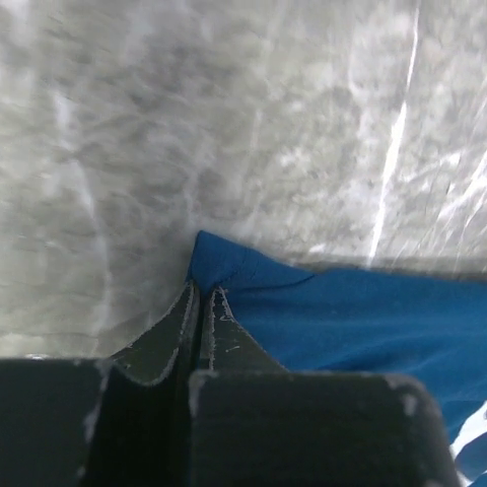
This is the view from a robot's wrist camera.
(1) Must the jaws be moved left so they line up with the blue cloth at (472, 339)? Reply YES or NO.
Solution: NO
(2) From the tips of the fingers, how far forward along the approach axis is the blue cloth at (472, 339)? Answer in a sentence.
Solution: The axial distance from the jaws to the blue cloth at (472, 339) is 2.9 cm.
